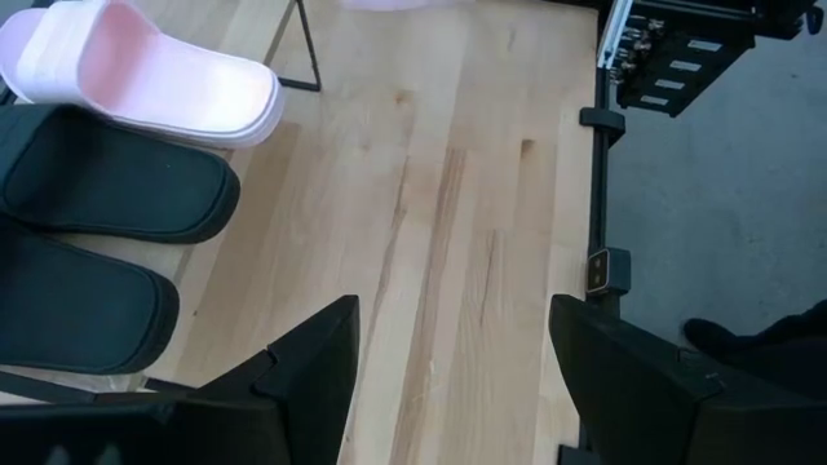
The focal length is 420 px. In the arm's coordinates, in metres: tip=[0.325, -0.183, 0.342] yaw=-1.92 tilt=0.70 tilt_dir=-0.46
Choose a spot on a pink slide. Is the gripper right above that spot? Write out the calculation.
Pink slide: pixel (91, 57)
Spot straight below the gripper: (395, 369)
Error right in the image ≈ -0.249 m
Error up in the image ≈ 0.221 m
Image right, in the arm's axes = (cos(yaw), sin(yaw)) = (cos(-1.92), sin(-1.92)) = (-0.342, -0.940)
Image up, in the arm's axes = (-sin(yaw), cos(yaw)) = (0.940, -0.342)
Move = error right · image right + error up · image up = -0.249 · (-0.342, -0.940) + 0.221 · (0.940, -0.342) = (0.293, 0.158) m
Target = tip + move = (0.325, -0.183) + (0.293, 0.158) = (0.618, -0.025) m
Length of the move = √(0.293² + 0.158²) = 0.333 m
Lined up (within 0.02 m)? 0.333 ≥ 0.02, so no
